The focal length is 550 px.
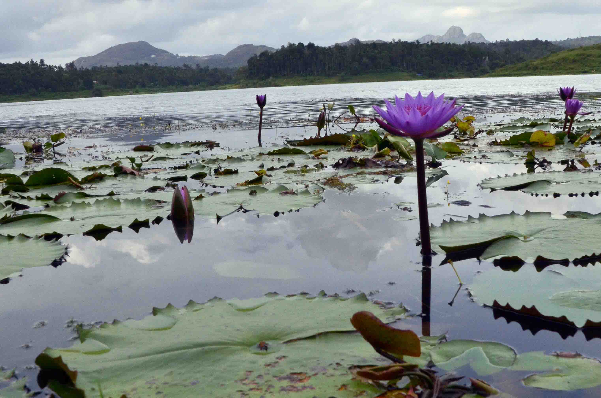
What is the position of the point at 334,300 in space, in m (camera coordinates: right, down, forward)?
(0.10, 0.29, 1.57)

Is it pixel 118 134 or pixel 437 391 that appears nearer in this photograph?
pixel 437 391

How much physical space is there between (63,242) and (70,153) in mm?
4611

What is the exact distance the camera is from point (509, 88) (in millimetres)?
24989

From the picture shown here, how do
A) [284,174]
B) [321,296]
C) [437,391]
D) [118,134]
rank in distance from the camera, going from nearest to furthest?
1. [437,391]
2. [321,296]
3. [284,174]
4. [118,134]

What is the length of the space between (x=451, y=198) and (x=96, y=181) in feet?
8.74

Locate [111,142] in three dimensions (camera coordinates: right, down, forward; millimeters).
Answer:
(-2727, -838, 8223)

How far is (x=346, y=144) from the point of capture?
5772 mm

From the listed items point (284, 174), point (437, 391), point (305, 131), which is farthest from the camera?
point (305, 131)

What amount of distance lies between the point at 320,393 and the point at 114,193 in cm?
292

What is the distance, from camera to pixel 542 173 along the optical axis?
338 cm

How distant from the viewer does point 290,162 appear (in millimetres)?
4666

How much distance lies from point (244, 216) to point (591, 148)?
3676 mm

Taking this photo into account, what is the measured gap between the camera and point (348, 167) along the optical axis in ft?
14.7

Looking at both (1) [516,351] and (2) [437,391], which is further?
(1) [516,351]

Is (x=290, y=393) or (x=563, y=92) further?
(x=563, y=92)

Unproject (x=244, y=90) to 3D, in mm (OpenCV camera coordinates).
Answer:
(-4968, -9724, 49309)

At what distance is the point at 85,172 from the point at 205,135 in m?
3.98

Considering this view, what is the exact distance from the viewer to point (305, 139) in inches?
232

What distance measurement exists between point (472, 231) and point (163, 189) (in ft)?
7.49

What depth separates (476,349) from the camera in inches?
45.8

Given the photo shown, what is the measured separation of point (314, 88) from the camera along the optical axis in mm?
45331

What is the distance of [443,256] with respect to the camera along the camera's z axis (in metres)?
2.02
